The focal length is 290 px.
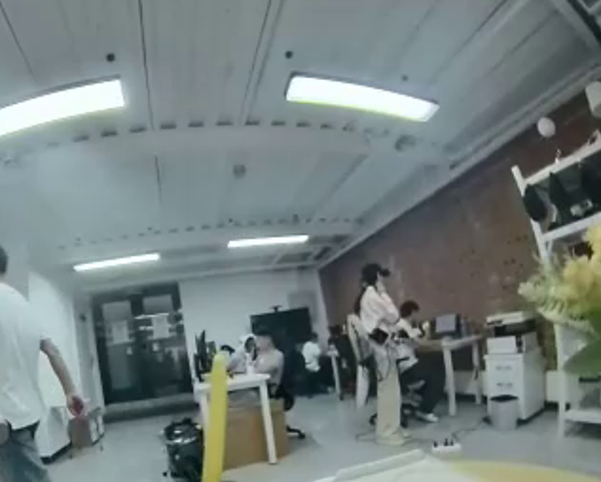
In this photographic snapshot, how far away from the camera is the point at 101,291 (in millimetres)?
3905

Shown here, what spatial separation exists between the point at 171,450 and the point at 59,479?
1.305m

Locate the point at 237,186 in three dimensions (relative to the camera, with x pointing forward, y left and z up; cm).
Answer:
(358.8, 73.6, 68.0)

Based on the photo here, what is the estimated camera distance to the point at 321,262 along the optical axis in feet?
18.969

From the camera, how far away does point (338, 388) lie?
4594 mm

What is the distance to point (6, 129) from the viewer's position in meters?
1.213

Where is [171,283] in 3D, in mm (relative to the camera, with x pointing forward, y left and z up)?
(4449, 2131, -635)

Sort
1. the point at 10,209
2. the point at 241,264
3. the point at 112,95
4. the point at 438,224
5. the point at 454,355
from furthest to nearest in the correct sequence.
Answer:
the point at 241,264 → the point at 438,224 → the point at 454,355 → the point at 10,209 → the point at 112,95

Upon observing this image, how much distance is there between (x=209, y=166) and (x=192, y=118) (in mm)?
708

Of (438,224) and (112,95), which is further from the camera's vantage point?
(438,224)

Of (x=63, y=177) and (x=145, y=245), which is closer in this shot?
(x=63, y=177)

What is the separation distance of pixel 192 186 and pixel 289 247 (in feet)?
7.936

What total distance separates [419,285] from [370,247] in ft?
3.976

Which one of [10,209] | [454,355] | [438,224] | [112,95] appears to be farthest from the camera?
[438,224]

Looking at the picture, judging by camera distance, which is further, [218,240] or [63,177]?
[218,240]

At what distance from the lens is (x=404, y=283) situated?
4337mm

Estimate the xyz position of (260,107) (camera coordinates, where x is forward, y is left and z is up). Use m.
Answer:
(2.545, 0.293, 1.164)

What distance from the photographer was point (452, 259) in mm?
3627

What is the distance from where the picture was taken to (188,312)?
14.327 feet

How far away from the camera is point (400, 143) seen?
108.23 inches

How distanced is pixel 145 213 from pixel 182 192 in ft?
2.087

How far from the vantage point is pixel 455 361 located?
329.3cm

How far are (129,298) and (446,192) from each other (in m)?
4.800
